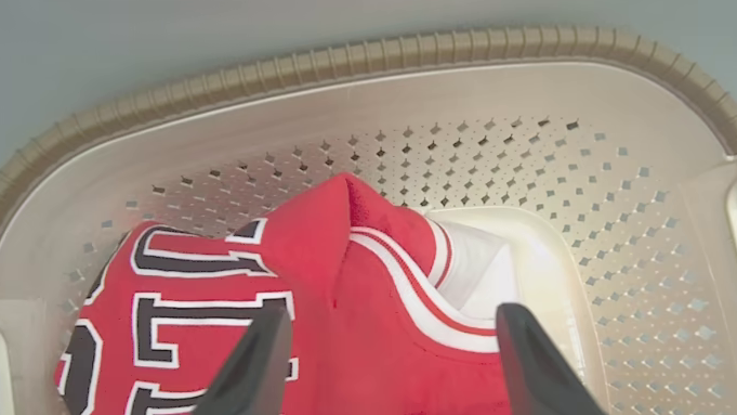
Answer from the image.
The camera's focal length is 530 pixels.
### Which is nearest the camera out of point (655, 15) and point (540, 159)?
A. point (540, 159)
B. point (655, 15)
B

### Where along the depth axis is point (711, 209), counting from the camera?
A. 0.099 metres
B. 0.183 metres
B

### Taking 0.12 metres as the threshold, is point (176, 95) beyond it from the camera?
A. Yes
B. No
A

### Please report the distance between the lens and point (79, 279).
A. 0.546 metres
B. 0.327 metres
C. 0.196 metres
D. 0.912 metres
C

